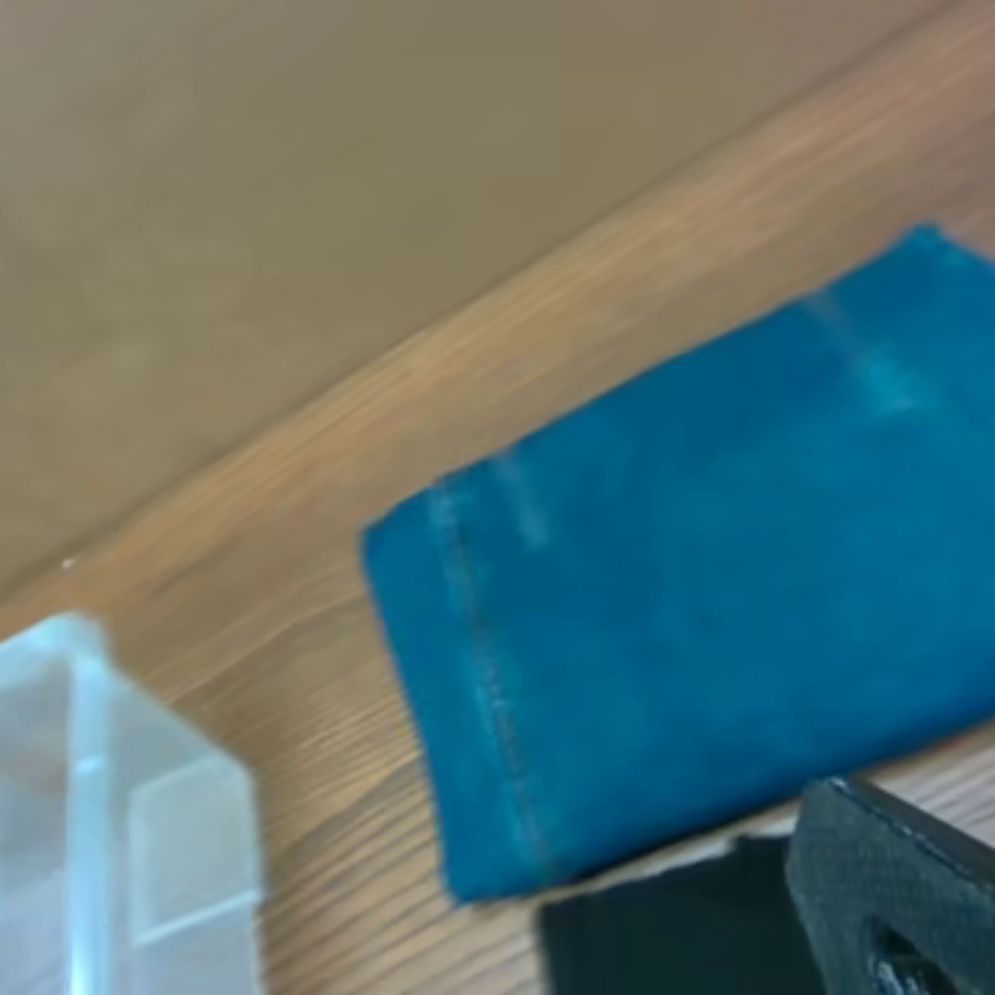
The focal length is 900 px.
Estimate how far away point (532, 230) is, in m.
0.541
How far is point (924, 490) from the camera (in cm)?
30.5
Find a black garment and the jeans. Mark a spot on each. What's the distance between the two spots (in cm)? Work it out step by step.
Black garment: at (689, 930), depth ≈ 28.7 cm
Jeans: at (910, 507), depth ≈ 30.6 cm
Gap across the image ≈ 15.9 cm
Depth gap = 30.6 - 28.7 = 1.9 cm
Total distance = √(gap across the image² + depth gap²) = √(15.9² + 1.9²) = 16.0 cm
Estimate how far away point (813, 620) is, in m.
0.311
